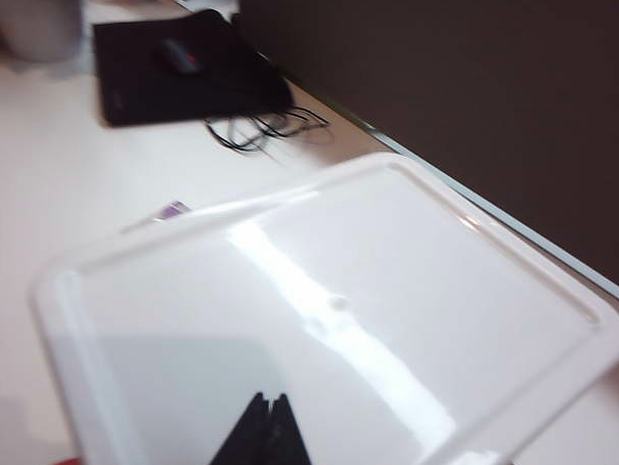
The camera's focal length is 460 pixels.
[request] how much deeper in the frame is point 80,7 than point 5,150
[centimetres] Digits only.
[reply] 17.9
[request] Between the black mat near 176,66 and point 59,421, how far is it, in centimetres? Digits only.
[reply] 57.7
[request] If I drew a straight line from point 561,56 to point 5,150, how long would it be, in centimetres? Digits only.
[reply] 66.0
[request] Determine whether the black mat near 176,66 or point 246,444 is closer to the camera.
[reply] point 246,444
